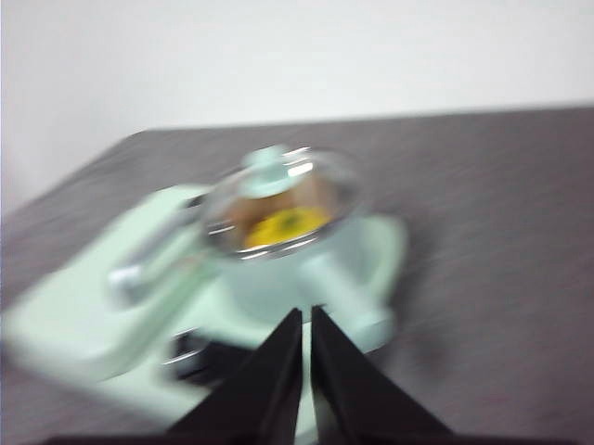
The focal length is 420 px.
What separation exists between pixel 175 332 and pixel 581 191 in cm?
48.4

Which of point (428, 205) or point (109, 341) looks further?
point (428, 205)

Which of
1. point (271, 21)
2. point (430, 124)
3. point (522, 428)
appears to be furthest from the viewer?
point (271, 21)

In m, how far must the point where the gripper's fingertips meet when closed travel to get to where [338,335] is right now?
0.022

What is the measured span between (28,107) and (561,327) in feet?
4.489

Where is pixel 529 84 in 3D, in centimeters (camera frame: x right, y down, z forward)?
(35.9, -21.8, 67.2)

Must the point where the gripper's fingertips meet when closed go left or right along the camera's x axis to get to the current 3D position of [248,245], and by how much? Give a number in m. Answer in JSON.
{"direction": "left", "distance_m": 0.051}

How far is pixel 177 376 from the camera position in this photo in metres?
0.354

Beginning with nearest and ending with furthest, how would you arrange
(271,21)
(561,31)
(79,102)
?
(561,31) < (271,21) < (79,102)

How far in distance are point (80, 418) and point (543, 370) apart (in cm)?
42.5

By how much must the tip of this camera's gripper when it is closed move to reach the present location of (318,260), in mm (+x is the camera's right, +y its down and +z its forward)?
(10, 2, 211)

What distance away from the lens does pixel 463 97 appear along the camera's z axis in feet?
2.376

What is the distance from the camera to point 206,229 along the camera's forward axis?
373mm

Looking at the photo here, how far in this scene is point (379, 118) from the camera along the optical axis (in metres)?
0.797

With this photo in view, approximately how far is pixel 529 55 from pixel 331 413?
72.0 centimetres

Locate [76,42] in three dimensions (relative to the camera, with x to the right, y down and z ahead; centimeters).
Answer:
(-53.1, -41.8, 97.9)

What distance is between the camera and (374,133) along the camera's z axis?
29.43 inches

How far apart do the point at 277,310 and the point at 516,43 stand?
0.569 metres

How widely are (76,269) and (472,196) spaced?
19.06 inches

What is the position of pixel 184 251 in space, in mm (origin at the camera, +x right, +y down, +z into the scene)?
(-124, 31, 430)

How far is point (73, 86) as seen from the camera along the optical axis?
107.1 centimetres

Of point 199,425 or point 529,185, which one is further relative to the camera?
point 529,185

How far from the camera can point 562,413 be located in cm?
31.3

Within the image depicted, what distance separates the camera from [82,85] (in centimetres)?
105.9

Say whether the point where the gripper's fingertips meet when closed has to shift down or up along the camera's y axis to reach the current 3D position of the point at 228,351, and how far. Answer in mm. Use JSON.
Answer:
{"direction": "down", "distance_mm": 84}

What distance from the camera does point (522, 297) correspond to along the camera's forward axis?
40.3 cm

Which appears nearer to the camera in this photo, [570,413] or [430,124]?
[570,413]
